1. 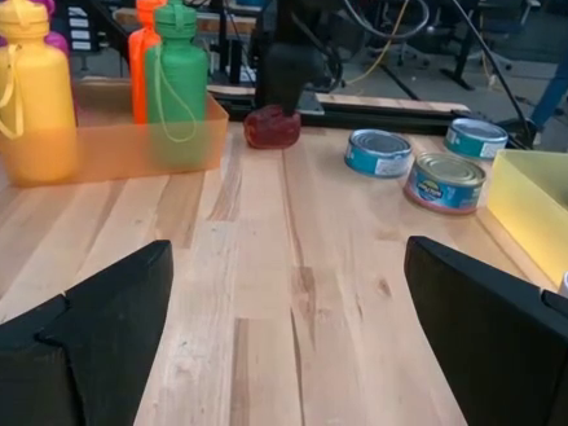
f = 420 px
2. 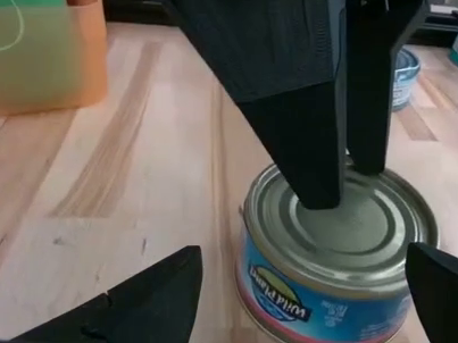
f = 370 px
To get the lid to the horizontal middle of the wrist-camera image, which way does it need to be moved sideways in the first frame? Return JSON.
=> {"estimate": "right"}
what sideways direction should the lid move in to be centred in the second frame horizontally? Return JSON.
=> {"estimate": "left"}
